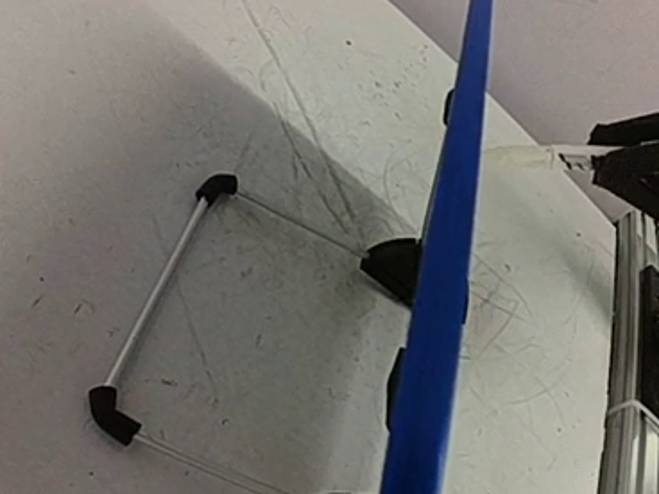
I want to know how far the surface at (106, 298) is from the camera. Use centimeters.
=> 26.2
How far from the surface at (604, 38) is the surface at (378, 167) (centimeters)?
=> 32.7
Where along the depth axis is the surface at (378, 167), counting from the camera (centimeters)?
=> 43.2
The surface at (604, 38) or the surface at (228, 326), which one's closer?
=> surface at (228, 326)
How far is the surface at (330, 40) from me, looking through this camera (centimeters)?
=> 49.1
Find how much deeper the surface at (572, 344) is than the surface at (273, 357) in this image. Use centimeters.
=> 16.1
Taking depth into account, what's the distance between the surface at (228, 326) and the surface at (330, 40) (centimeters)?
=> 29.4
